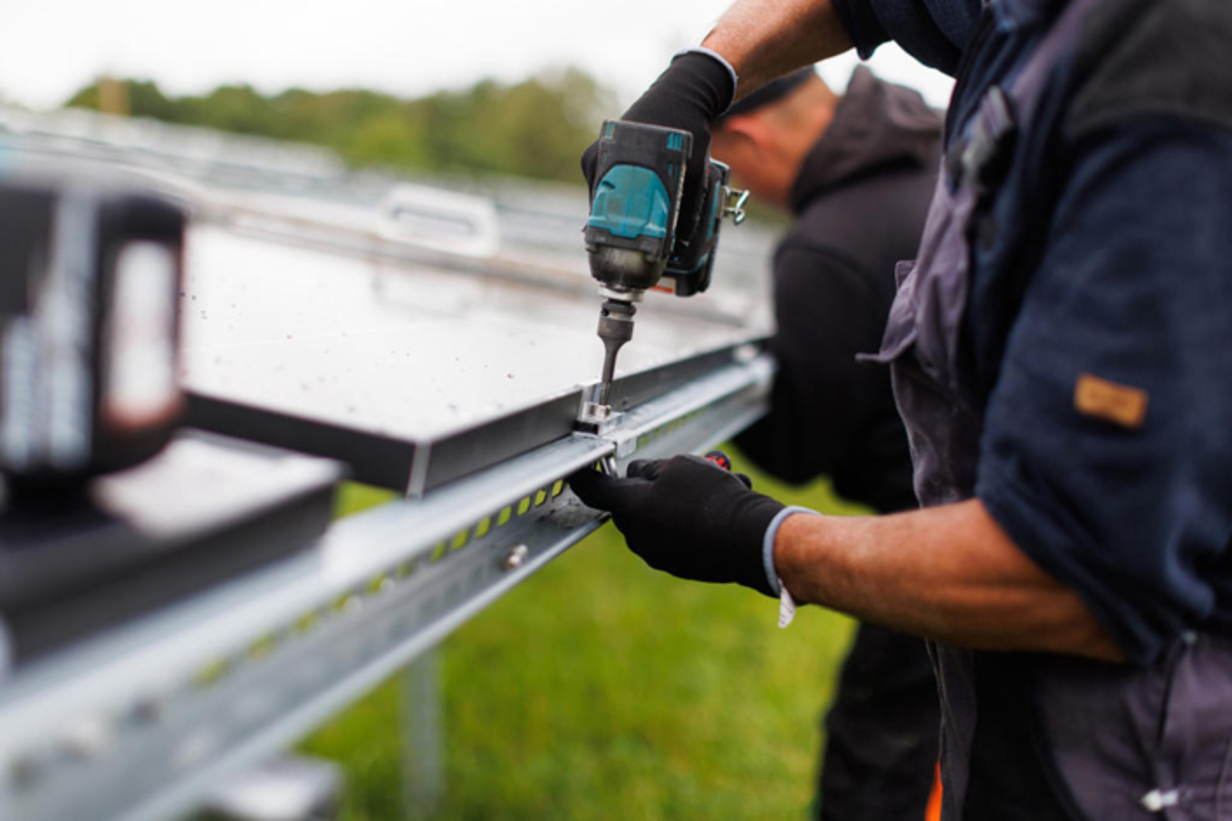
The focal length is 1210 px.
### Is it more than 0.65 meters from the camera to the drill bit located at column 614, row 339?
Yes

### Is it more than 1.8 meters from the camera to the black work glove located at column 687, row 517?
No

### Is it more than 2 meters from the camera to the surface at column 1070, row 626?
No

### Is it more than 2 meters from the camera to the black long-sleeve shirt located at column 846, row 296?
No

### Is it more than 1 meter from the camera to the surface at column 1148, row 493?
No

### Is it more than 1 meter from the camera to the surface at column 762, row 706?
Yes

